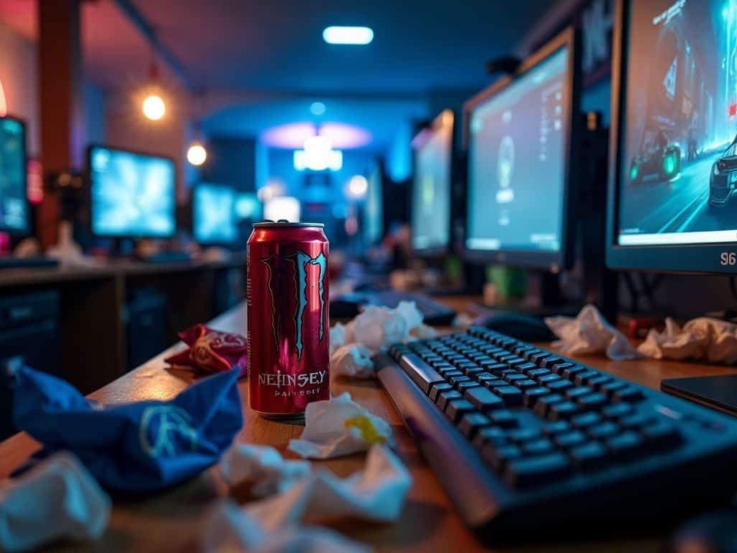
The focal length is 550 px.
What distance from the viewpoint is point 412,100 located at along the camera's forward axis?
24.6 feet

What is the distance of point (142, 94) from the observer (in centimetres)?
594

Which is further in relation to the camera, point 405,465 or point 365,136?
point 365,136

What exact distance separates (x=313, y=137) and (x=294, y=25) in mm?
4503

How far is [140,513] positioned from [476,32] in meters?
5.65

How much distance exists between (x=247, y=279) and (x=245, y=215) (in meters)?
5.41

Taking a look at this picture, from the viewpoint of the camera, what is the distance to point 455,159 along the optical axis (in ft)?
5.69

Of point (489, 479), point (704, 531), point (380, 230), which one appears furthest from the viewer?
point (380, 230)

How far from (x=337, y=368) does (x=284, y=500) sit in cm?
41

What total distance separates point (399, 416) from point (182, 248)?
3.97 metres

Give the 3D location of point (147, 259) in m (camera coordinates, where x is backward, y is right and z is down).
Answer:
(-2.67, -1.04, -0.08)

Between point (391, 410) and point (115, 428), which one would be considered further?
point (391, 410)

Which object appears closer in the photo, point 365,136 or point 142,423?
point 142,423

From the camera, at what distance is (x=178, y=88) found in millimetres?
6882

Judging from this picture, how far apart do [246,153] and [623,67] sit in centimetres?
1000

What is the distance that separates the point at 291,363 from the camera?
1.58 ft

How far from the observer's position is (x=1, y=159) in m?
1.88

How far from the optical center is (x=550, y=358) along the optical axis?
1.65 feet

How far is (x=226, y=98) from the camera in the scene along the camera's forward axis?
7.46 metres

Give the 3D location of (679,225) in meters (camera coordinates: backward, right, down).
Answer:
(-0.66, 0.38, -0.06)

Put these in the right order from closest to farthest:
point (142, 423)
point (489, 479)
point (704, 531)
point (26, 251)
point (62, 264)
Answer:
point (704, 531)
point (489, 479)
point (142, 423)
point (62, 264)
point (26, 251)

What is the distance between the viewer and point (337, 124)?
9.51 m

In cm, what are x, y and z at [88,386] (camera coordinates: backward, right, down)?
(-238, -118, 46)
